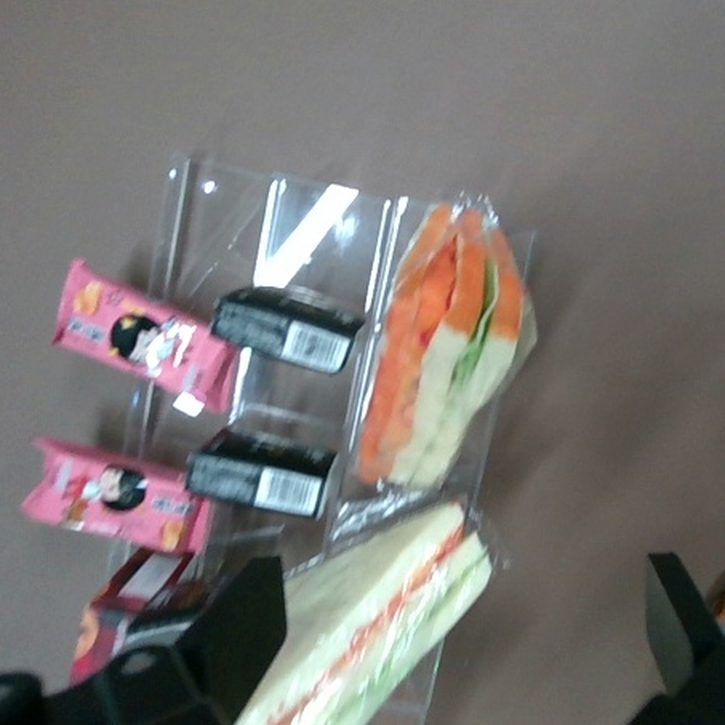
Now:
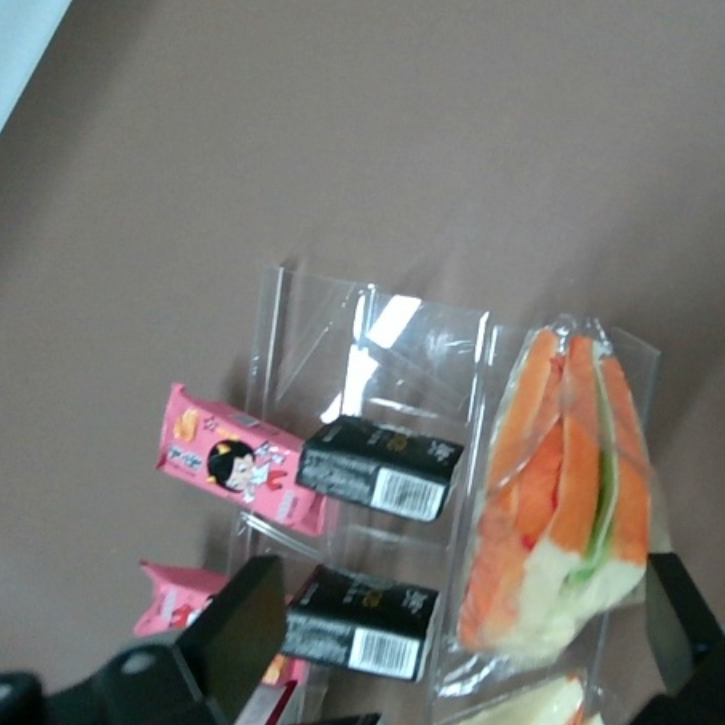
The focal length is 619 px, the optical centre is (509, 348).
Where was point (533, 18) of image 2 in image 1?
out of view
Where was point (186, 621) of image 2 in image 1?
[82, 491]
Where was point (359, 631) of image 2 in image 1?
[265, 472]
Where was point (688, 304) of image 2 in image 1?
[567, 221]
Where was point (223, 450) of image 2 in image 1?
[127, 324]
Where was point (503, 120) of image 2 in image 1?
[410, 40]
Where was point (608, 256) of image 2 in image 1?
[500, 174]
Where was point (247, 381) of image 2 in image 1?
[149, 269]
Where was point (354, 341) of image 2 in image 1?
[259, 236]
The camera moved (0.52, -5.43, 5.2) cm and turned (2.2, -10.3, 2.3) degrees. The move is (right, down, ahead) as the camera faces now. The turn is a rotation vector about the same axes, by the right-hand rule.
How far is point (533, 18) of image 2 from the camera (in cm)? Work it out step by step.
In image 1: out of view, so can't triangulate
Estimated depth ~ 40.5 cm
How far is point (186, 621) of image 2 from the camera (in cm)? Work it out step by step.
In image 1: (82, 491)
Lens distortion: small
With the camera's turn undone = (82, 491) rotated by (-2.2, 10.3, -2.3) degrees = (232, 515)
Disparity in y = 515 - 621 = -106 px
Pixels from centre = 515 - 348 = 167 px
Depth = (focal length * move down - pixels from centre * move ahead) / disparity = (619 * (-5.43) - 167 * 5.2) / (-106) = (-3361.17 - 868.4) / (-106) = -4229.57 / (-106) = 39.9 cm
